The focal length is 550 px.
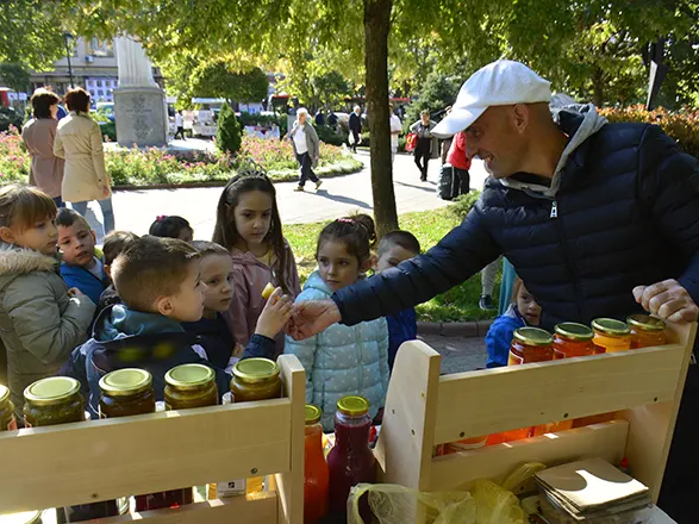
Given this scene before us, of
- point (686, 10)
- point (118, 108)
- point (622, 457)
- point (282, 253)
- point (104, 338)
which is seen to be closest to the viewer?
point (622, 457)

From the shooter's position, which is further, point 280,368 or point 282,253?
point 282,253

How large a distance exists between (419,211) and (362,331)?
8131mm

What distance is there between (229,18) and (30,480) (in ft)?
17.5

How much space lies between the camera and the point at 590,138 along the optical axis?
1920 mm

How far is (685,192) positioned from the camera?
5.74 ft

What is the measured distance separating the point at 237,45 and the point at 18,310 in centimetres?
440

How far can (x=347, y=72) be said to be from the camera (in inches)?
381

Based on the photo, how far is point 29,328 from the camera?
8.31 ft

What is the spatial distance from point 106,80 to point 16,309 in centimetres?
6605

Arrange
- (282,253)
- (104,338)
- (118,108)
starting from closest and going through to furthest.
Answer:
(104,338) < (282,253) < (118,108)

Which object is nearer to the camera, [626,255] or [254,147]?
[626,255]

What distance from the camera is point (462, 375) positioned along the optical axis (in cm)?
119

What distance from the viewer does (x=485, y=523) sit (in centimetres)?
124

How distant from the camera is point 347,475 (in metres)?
1.36

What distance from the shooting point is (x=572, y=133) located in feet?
6.53

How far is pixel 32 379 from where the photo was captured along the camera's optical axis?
2.78 m

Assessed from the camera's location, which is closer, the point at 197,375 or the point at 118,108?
the point at 197,375

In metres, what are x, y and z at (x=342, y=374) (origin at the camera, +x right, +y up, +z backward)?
(-0.03, -0.53, -2.59)

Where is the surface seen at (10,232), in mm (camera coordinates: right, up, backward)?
(-1722, 148, -2772)

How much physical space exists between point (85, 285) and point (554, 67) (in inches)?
208

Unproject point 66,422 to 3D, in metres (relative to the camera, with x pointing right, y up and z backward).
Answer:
(-0.52, -0.29, -1.01)

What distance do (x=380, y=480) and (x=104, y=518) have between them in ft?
2.08
